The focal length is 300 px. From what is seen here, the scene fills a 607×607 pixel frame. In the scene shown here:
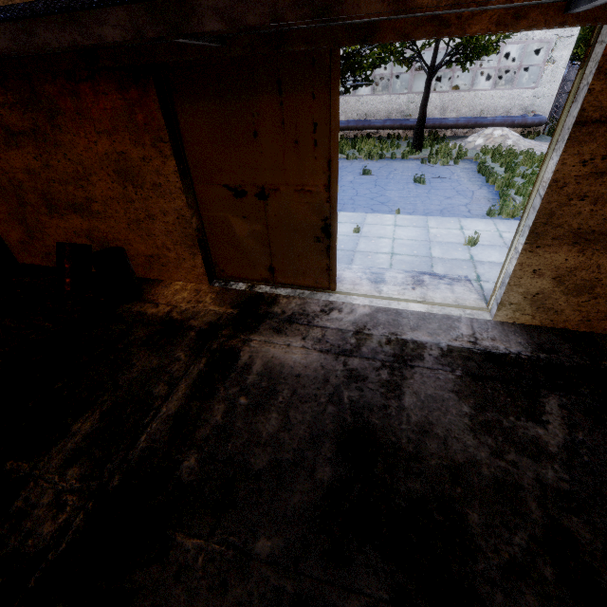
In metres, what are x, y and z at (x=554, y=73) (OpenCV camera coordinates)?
(15.94, -14.61, 19.28)

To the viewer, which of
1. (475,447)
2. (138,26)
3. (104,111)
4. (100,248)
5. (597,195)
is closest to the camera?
(138,26)

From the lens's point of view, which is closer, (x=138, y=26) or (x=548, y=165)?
(x=138, y=26)

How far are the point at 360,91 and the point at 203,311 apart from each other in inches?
1970

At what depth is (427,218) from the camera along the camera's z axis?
33.3 ft

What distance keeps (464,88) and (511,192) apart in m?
16.0

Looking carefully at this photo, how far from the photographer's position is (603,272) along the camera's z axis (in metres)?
4.38

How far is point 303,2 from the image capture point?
178cm

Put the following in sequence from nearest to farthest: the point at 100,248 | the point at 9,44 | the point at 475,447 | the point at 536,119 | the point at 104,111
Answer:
the point at 9,44 < the point at 475,447 < the point at 104,111 < the point at 100,248 < the point at 536,119

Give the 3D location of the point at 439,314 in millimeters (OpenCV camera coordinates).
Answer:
(2463, 197, 5492)

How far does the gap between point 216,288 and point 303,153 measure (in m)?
3.29

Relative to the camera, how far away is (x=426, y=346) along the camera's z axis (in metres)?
4.86

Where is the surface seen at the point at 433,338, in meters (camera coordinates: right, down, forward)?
(2.15, 0.57, 5.01)

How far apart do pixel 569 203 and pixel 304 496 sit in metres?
4.92

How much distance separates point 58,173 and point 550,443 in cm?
912

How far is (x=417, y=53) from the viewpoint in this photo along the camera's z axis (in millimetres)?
15766

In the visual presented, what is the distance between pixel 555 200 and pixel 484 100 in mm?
23010

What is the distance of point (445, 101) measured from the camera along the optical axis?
21531 millimetres

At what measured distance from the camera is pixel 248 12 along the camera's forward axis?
1.88 metres

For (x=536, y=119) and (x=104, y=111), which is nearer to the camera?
(x=104, y=111)

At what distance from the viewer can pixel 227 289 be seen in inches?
256

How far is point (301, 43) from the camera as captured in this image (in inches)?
137
